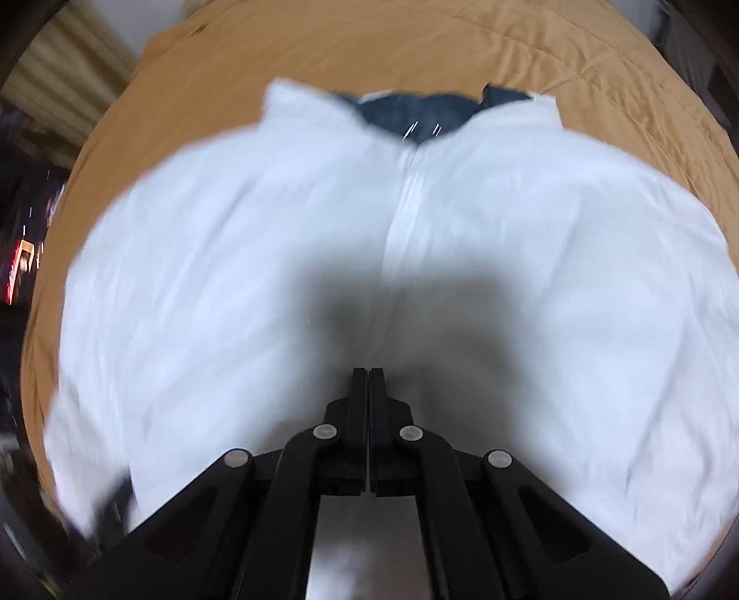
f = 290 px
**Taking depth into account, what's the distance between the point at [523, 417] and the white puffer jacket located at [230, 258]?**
About 165 mm

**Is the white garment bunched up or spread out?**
It is spread out, with its collar at the top of the view.

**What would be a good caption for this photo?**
A black gripper hovers over a white garment with a collar, spread out on an orange-brown cloth.

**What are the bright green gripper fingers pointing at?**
The gripper fingers are black, not green, and they point at the front of the white garment.

